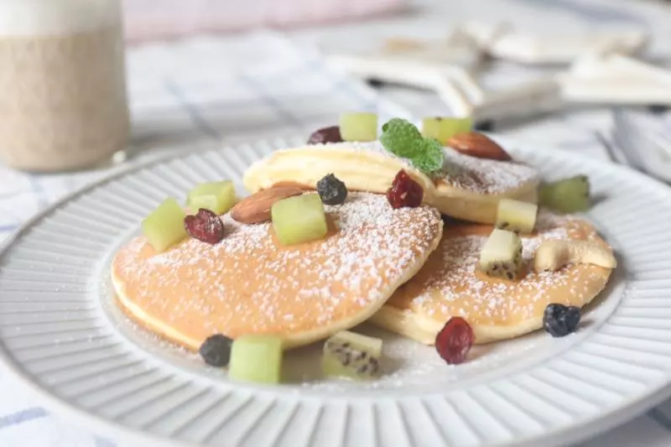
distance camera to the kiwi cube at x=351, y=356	31.7 cm
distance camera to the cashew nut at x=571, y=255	36.1 cm
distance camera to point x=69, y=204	41.4 cm
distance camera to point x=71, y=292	35.9 cm
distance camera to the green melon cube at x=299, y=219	35.0 cm
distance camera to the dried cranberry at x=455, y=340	32.4 cm
